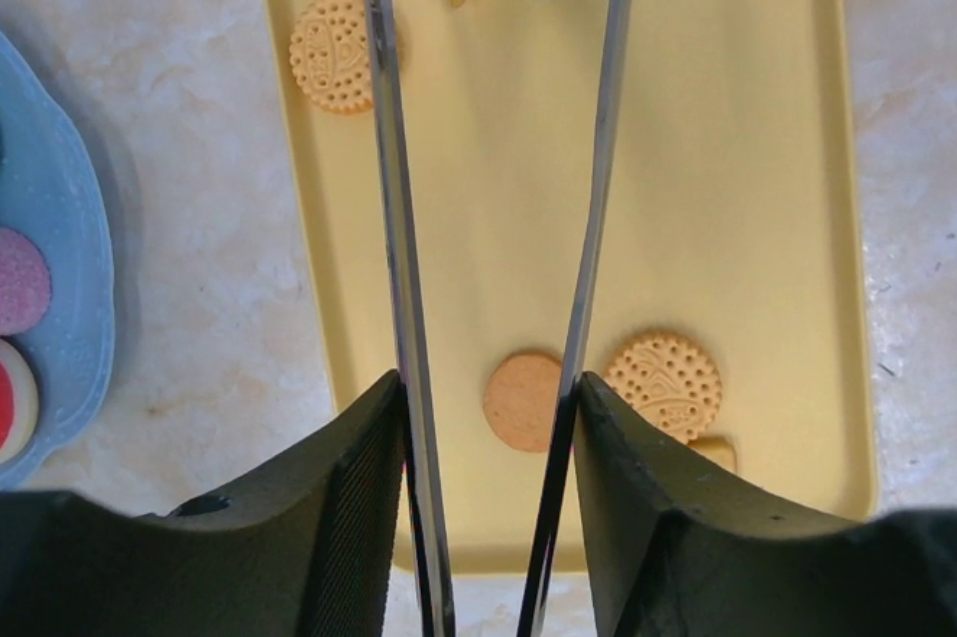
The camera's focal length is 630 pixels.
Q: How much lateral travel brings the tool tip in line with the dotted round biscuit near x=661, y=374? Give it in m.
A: right by 0.069
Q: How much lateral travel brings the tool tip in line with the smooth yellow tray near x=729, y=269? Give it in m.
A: right by 0.096
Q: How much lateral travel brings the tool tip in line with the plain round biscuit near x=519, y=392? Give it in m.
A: right by 0.013
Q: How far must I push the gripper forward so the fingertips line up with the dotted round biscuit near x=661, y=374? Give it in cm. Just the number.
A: 6.0
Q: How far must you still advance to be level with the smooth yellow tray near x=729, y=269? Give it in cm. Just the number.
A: 9.2
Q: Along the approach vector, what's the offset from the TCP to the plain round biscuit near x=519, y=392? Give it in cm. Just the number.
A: 6.4
